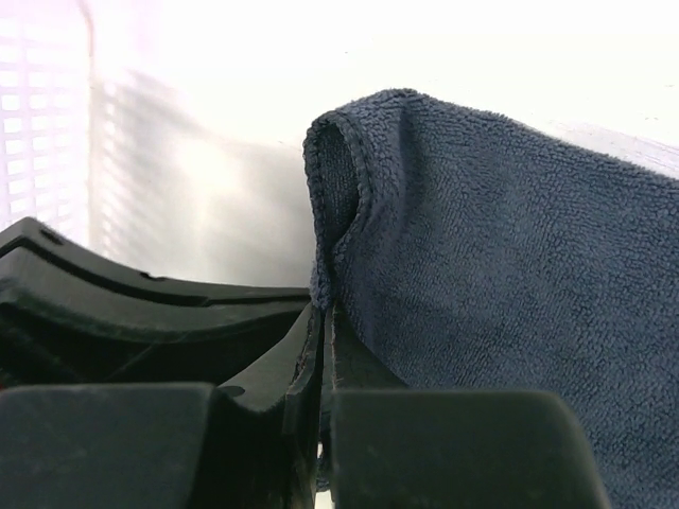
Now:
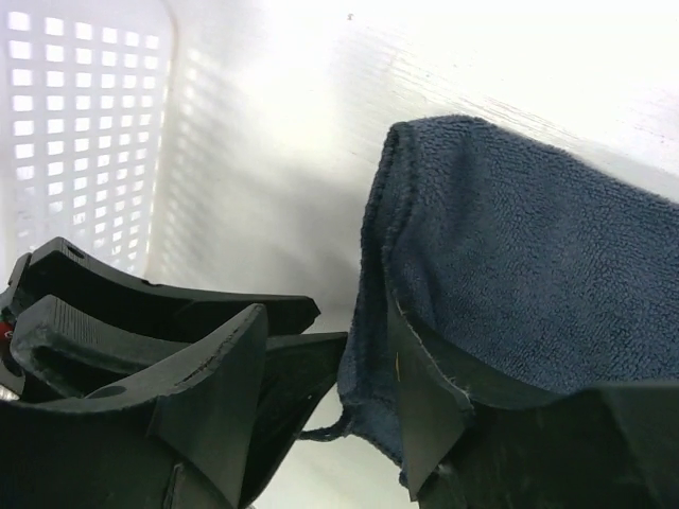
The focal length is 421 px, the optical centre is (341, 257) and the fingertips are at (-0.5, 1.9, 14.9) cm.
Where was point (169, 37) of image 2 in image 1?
[85, 33]
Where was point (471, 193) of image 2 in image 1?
[411, 174]
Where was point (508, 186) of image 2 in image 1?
[450, 161]
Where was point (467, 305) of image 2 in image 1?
[420, 298]
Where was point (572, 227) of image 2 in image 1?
[520, 199]
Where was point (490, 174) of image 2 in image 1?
[429, 151]
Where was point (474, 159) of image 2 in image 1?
[411, 136]
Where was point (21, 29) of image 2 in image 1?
out of view
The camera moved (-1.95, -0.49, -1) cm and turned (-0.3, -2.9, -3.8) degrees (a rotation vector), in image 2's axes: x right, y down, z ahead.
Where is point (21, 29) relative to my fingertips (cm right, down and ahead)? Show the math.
Match in image 1: out of view, so can't triangulate
Estimated depth ~ 15.9 cm
Right of the camera = (x - centre x) * depth / focal length = (21 - 341) * 15.9 / 421 = -12.1 cm
Down from the camera = (y - centre y) * depth / focal length = (29 - 257) * 15.9 / 421 = -8.6 cm
Offset = (right, down, depth) - fingertips = (-12.1, -8.6, 15.9) - (-0.5, 1.9, 14.9) = (-11.6, -10.5, 1.0) cm
If I closed now, would that point be between the fingertips? no
